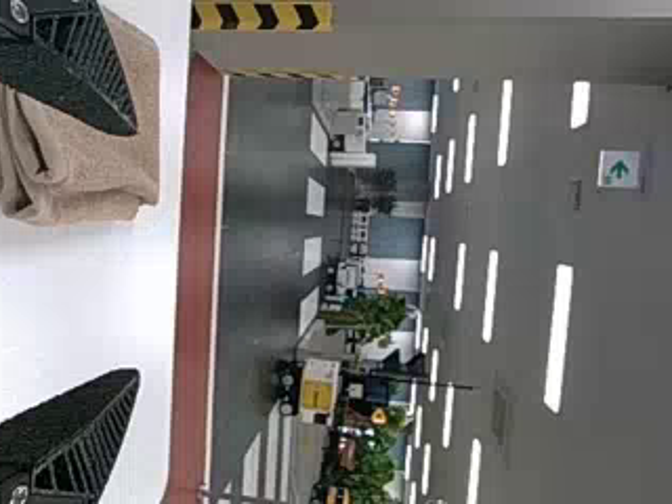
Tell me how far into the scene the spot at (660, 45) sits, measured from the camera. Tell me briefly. That's 7.1 feet.
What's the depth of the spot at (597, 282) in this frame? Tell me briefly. 11.2 feet.
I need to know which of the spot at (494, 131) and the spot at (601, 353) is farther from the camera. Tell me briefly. Farther: the spot at (494, 131)
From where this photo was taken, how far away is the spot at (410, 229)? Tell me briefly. The camera is 39.3 feet from the spot at (410, 229).
